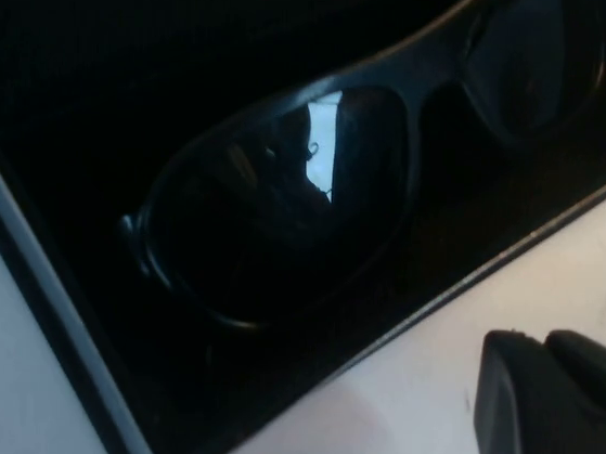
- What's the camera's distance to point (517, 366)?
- It's 9.7 cm away.
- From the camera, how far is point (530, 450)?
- Point (530, 450) sits about 7.6 cm away.
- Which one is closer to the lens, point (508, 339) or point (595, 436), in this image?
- That's point (595, 436).
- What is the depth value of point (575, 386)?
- It's about 9.2 cm away.
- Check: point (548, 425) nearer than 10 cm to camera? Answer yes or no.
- yes
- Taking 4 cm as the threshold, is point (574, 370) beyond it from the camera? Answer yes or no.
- yes
